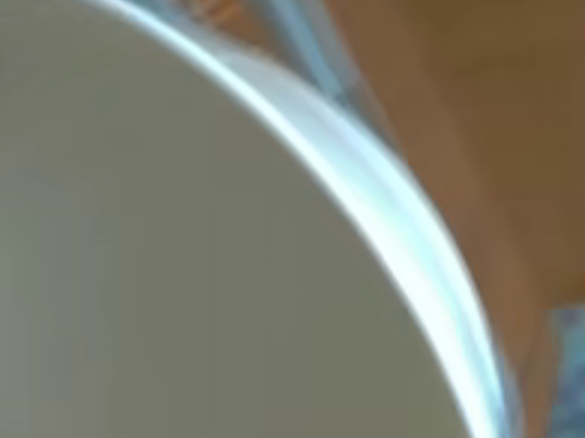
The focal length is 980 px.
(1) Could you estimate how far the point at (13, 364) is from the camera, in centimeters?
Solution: Approximately 15.3 cm
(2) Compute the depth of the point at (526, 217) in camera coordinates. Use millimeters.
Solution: Approximately 674 mm
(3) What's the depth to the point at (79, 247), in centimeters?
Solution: Approximately 14.4 cm
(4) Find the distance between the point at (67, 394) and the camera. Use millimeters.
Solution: Approximately 152 mm
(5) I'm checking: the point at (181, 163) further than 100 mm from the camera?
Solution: Yes
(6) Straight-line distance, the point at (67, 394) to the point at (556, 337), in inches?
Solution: Approximately 24.5 in
